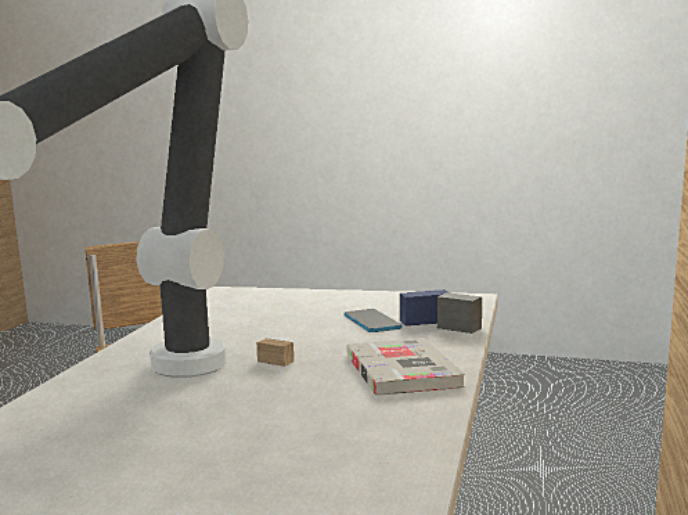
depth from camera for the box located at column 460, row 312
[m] 1.50 m
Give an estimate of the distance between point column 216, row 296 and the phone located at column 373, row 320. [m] 0.45 m
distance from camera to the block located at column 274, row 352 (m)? 1.33 m
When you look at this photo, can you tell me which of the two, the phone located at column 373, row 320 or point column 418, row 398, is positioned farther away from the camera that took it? the phone located at column 373, row 320
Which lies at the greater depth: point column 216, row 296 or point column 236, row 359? point column 216, row 296
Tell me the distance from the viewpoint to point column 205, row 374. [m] 1.29 m
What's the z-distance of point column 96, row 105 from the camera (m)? 1.13 m
